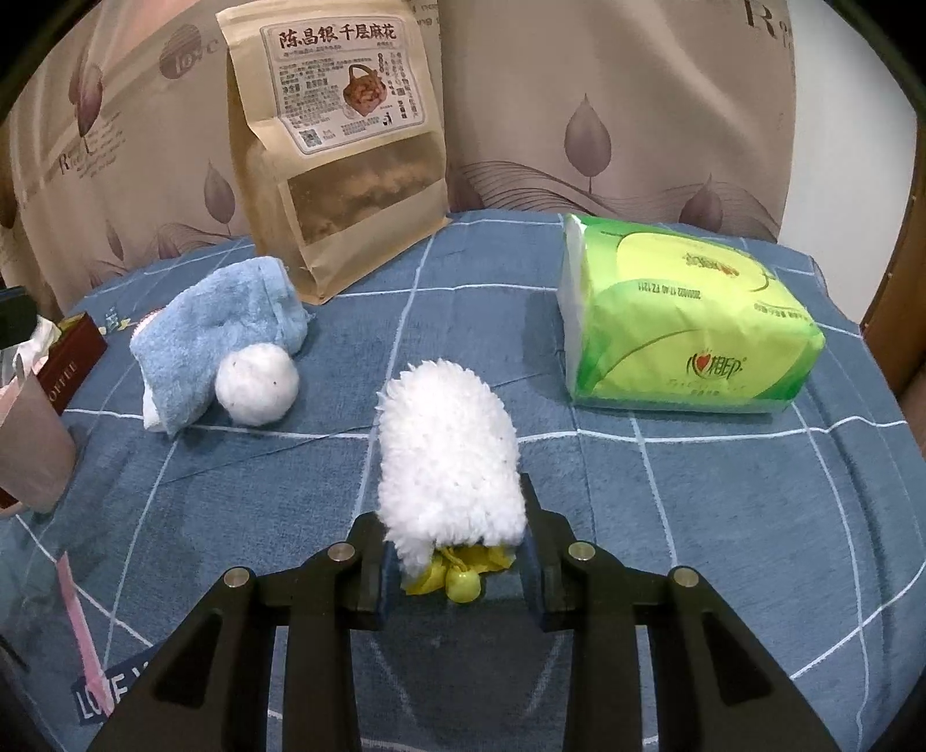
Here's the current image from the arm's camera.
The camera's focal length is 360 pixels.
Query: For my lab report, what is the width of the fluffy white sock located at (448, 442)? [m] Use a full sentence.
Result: The real-world width of the fluffy white sock located at (448, 442) is close to 0.039 meters.
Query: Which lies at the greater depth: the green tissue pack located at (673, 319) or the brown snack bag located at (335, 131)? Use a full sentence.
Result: For the green tissue pack located at (673, 319) versus the brown snack bag located at (335, 131), the deeper object is the brown snack bag.
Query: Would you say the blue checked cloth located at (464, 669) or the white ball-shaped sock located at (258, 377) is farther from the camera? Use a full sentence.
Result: When the blue checked cloth located at (464, 669) and the white ball-shaped sock located at (258, 377) are compared by camera distance, the farther is the white ball-shaped sock.
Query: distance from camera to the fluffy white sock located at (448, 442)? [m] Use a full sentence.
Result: Measured from the camera, the fluffy white sock located at (448, 442) is 0.095 meters away.
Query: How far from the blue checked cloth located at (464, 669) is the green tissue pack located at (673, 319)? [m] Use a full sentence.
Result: The segment joining the green tissue pack located at (673, 319) and the blue checked cloth located at (464, 669) has a length of 0.150 meters.
